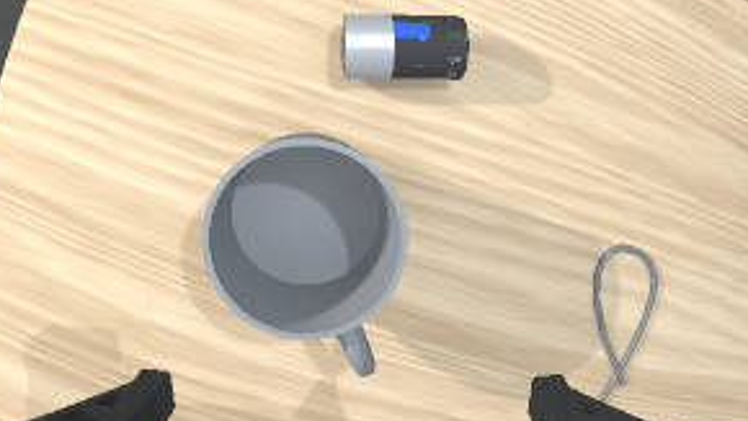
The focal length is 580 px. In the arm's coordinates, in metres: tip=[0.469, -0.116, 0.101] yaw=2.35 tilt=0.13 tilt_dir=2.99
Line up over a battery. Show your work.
Battery: pixel (403, 47)
Spot straight below the gripper: (325, 242)
Error right in the picture ≈ 0.036 m
Error up in the picture ≈ 0.099 m
Picture right, in the arm's axes = (cos(yaw), sin(yaw)) = (cos(2.35), sin(2.35)) = (-0.703, 0.711)
Picture up, in the arm's axes = (-sin(yaw), cos(yaw)) = (-0.711, -0.703)
Move = error right * picture right + error up * picture up = 0.036 * (-0.703, 0.711) + 0.099 * (-0.711, -0.703) = (-0.096, -0.044) m
New position = tip + move = (0.469, -0.116) + (-0.096, -0.044) = (0.373, -0.160) m
Distance to move = sqrt((-0.096)^2 + (-0.044)^2) = 0.106 m
Already lined up (within 0.02 m)? 0.106 >= 0.02, so no
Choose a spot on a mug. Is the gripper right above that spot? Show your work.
Mug: pixel (305, 241)
Spot straight below the gripper: (325, 242)
Error right in the picture ≈ -0.011 m
Error up in the picture ≈ 0.000 m
Picture right, in the arm's axes = (cos(yaw), sin(yaw)) = (cos(2.35), sin(2.35)) = (-0.703, 0.711)
Picture up, in the arm's axes = (-sin(yaw), cos(yaw)) = (-0.711, -0.703)
Move = error right * picture right + error up * picture up = -0.011 * (-0.703, 0.711) + 0.000 * (-0.711, -0.703) = (0.008, -0.008) m
New position = tip + move = (0.469, -0.116) + (0.008, -0.008) = (0.477, -0.124) m
Distance to move = sqrt(0.008^2 + (-0.008)^2) = 0.011 m
Lined up (within 0.02 m)? 0.011 < 0.02, so yes
